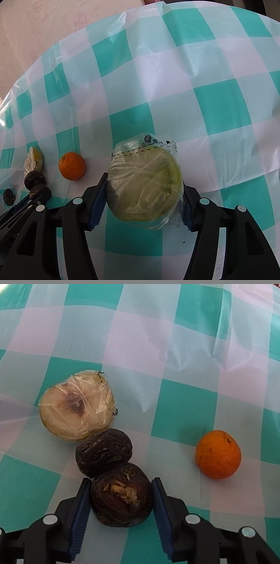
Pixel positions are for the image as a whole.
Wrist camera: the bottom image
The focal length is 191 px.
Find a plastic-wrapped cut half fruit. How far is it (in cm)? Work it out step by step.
Position in the image: (76, 406)
Edge pixels: (43, 424), (112, 391)
Size in pixels = √((112 - 43)² + (424 - 391)²) = 76 px
Real size ≈ 6.1 cm
Distance from the camera = focal length · real size / size in pixels = 191 · 6.1 / 76 = 15.3 cm
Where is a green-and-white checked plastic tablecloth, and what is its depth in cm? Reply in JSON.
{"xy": [153, 342], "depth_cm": 16.2}
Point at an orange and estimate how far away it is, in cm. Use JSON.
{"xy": [218, 454], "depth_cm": 12.6}
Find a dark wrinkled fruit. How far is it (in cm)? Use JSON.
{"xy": [121, 496], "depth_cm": 10.3}
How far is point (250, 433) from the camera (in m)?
0.16
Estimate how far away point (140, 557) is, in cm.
10.3
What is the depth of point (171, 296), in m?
0.14
